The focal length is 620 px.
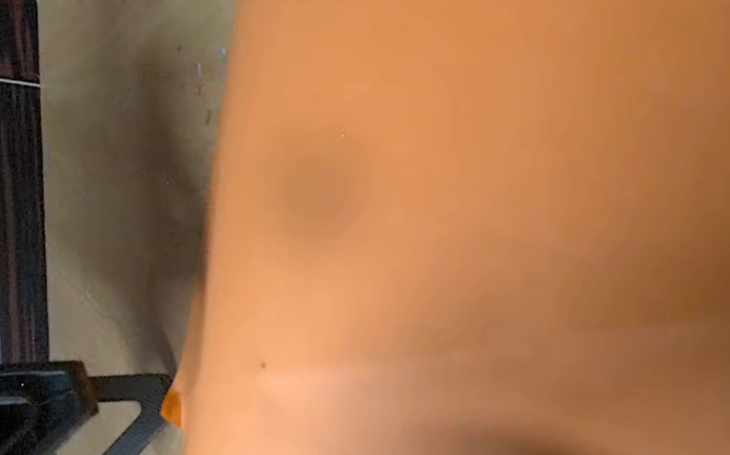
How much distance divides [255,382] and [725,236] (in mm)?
114

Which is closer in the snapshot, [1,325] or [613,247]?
[613,247]

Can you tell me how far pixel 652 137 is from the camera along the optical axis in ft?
0.249

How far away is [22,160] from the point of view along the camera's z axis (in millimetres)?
617

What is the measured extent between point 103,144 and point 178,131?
13.1cm

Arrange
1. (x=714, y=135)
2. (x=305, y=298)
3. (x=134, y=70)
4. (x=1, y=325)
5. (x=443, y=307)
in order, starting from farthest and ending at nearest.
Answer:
(x=1, y=325)
(x=134, y=70)
(x=305, y=298)
(x=443, y=307)
(x=714, y=135)

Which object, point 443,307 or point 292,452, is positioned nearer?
point 443,307

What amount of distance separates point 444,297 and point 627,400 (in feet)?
0.105

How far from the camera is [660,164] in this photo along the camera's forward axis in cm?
7.5

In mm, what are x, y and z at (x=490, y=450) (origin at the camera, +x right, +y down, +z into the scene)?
(20, 33, 93)

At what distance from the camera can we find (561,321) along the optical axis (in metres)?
0.084

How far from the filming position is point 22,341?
2.055 ft

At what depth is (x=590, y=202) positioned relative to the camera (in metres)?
0.081

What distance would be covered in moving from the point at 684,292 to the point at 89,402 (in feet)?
0.469

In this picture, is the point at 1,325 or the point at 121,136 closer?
the point at 121,136

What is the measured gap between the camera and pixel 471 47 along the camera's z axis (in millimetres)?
97

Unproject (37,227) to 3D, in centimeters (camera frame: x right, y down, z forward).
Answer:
(-34.3, 0.2, 62.8)

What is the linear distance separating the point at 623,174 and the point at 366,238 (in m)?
0.049

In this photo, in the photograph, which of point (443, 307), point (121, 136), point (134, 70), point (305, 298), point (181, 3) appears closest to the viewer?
point (443, 307)

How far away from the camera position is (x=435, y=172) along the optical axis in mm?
102

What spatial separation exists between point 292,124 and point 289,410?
0.198 ft

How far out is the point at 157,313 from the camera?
246 mm

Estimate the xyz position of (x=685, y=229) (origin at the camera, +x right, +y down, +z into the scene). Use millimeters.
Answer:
(36, 1, 73)
